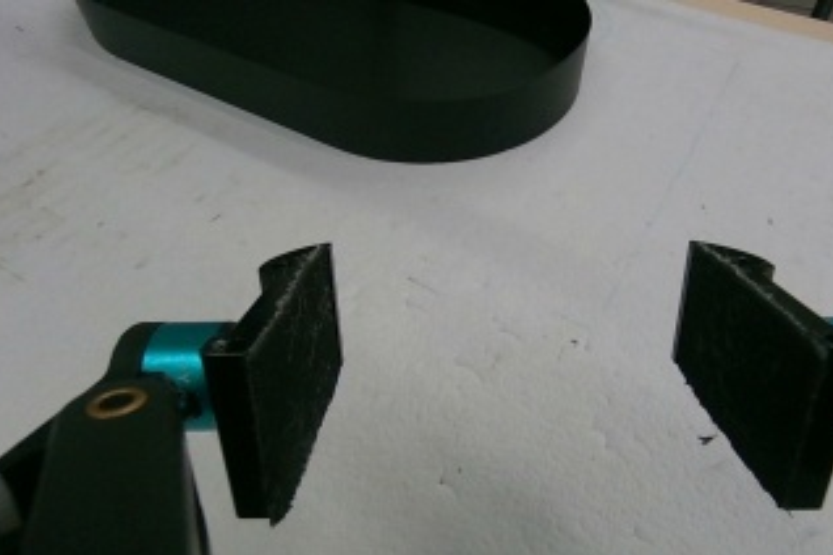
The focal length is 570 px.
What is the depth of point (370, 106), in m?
0.224
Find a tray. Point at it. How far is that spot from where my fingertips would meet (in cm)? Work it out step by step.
Where the fingertips would meet: pixel (508, 346), depth ≈ 11.2 cm
Tray: pixel (357, 69), depth ≈ 29.0 cm
Forward = object depth - fingertip depth = 29.0 - 11.2 = 17.8 cm
Right of the fingertips ≈ -6.3 cm
Down from the fingertips ≈ -13.1 cm
Straight-line distance = √(forward² + right² + down²) = √(17.8² + (-6.3)² + (-13.1)²) = 23.0 cm
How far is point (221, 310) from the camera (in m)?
0.192
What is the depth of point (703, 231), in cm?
21.7
